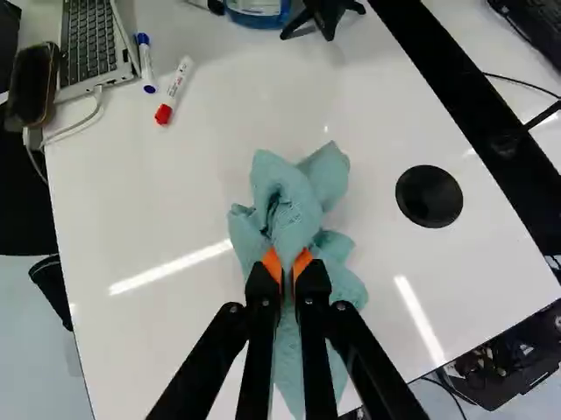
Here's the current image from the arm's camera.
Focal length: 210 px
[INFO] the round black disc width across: 3.5 inches
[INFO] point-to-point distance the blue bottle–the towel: 14.6 inches
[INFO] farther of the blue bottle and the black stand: The blue bottle
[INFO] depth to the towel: 6.0 inches
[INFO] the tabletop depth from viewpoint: 11.6 inches
